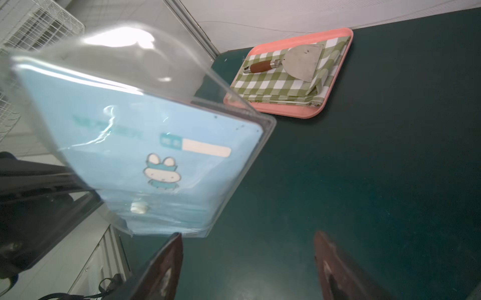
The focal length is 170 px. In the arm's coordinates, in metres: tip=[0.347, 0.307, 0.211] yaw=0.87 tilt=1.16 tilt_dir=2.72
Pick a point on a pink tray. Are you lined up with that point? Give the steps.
Pink tray: pixel (291, 110)
Where the gripper would land if it went straight down: (323, 262)
Error right in the image ≈ 0.000 m
Error up in the image ≈ 0.262 m
Image right, in the arm's axes = (cos(yaw), sin(yaw)) = (cos(0.87), sin(0.87)) = (0.645, 0.764)
Image up, in the arm's axes = (-sin(yaw), cos(yaw)) = (-0.764, 0.645)
Move = error right · image right + error up · image up = 0.000 · (0.645, 0.764) + 0.262 · (-0.764, 0.645) = (-0.200, 0.169) m
New position = tip + move = (0.347, 0.307) + (-0.200, 0.169) = (0.147, 0.476) m
Distance to move = √((-0.200)² + 0.169²) = 0.262 m
Lined up (within 0.02 m)? 0.262 ≥ 0.02, so no
